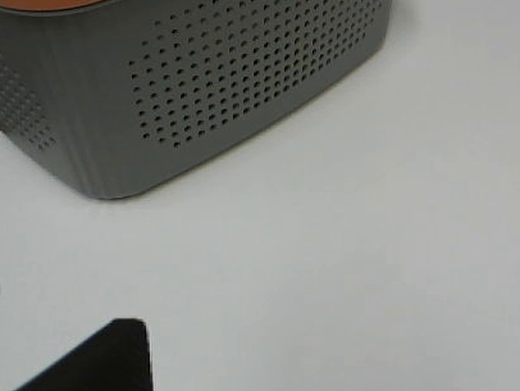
[request] Give the two-axis move, ignoring depth, that centers the gripper on the orange-rimmed grey basket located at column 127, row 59. Report lengths in inches. Just the number. Positive means right and up.
[reply] (-4.9, +0.5)
[request] Along the tool's pointing axis, how far past the tip is the orange-rimmed grey basket in inches? Just the number.
[reply] 11.1
